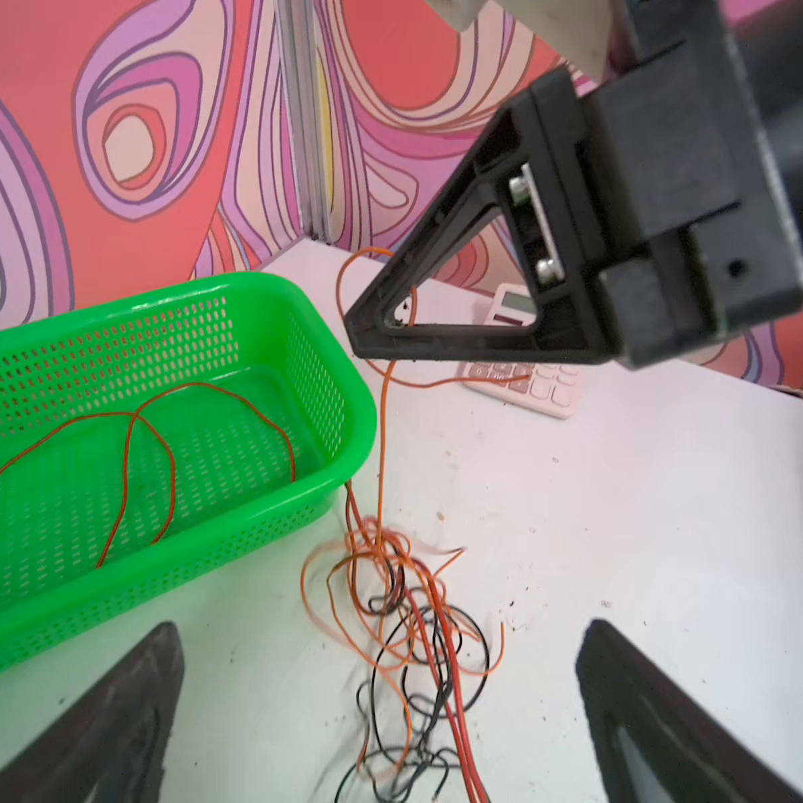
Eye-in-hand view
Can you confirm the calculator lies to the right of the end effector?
yep
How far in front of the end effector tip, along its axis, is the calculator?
around 13.8in
